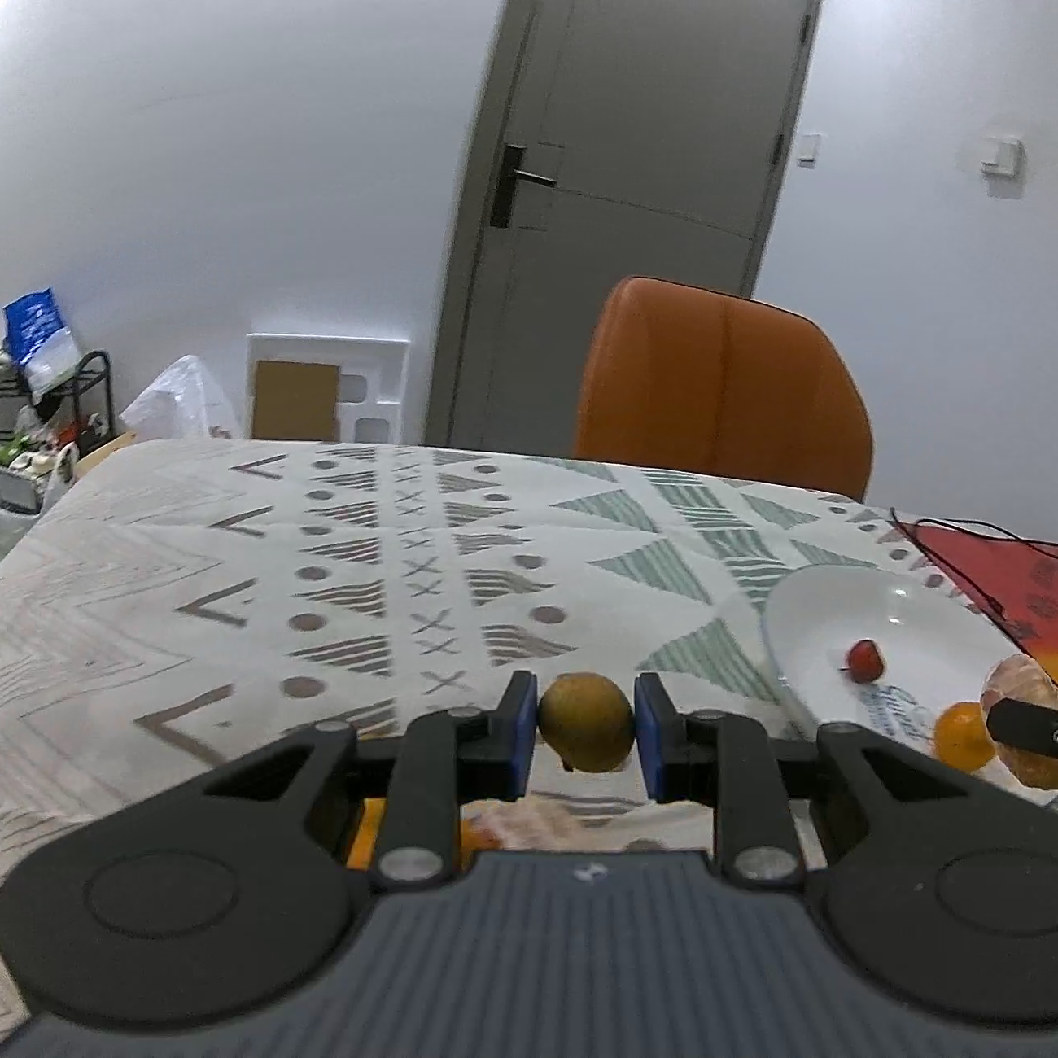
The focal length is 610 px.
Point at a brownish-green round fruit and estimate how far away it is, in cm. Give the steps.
Location: (584, 714)
Endpoints: (586, 672), (586, 771)
Size in pixels = 771 - 672 = 99 px
Actual size ≈ 2.3 cm
Depth = focal length · actual size / size in pixels = 610 · 2.3 / 99 = 14.2 cm
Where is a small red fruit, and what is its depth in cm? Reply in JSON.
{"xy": [864, 662], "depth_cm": 31.6}
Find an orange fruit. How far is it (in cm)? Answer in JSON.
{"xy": [964, 744], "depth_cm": 25.9}
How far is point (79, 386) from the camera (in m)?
1.179
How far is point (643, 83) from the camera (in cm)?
131.2
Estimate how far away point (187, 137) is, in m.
1.067
